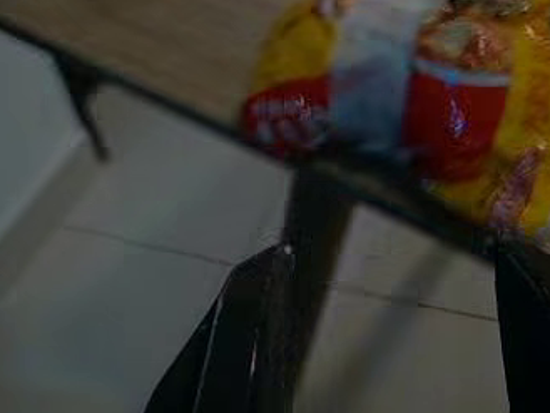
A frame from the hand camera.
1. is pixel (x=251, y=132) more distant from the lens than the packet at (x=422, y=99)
yes
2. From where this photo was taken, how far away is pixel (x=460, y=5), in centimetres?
19.2 centimetres
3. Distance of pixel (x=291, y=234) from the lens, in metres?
0.458 metres
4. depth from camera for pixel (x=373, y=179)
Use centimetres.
21.2 centimetres
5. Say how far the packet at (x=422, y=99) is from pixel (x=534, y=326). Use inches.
4.4 inches
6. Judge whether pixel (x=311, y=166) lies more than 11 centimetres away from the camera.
yes
